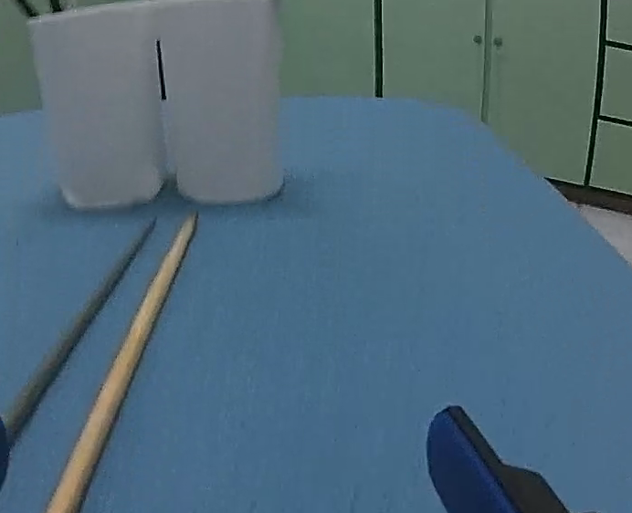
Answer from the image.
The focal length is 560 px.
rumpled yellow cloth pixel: Not visible.
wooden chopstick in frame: Yes.
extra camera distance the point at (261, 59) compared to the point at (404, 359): 4 inches.
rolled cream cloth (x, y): Not in this picture.
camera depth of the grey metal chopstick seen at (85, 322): 8 inches.
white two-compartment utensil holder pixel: (162, 102)
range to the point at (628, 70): 56 inches.
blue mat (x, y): (354, 354)
